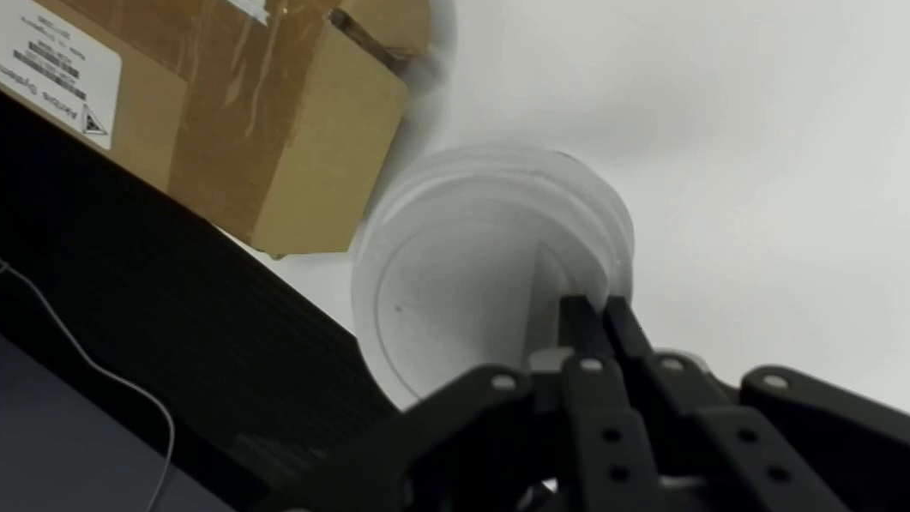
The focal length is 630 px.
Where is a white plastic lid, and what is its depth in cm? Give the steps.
Pixel: (497, 233)
Edges: (353, 305), (626, 209)
Apparent size = √((626 - 353)² + (305 - 209)²) = 289 px
True size ≈ 8.1 cm
Distance from the camera = focal length × true size / apparent size = 630 × 8.1 / 289 = 17.7 cm
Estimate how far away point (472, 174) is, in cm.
16.2
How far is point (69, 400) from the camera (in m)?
1.407
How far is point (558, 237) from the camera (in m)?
0.161
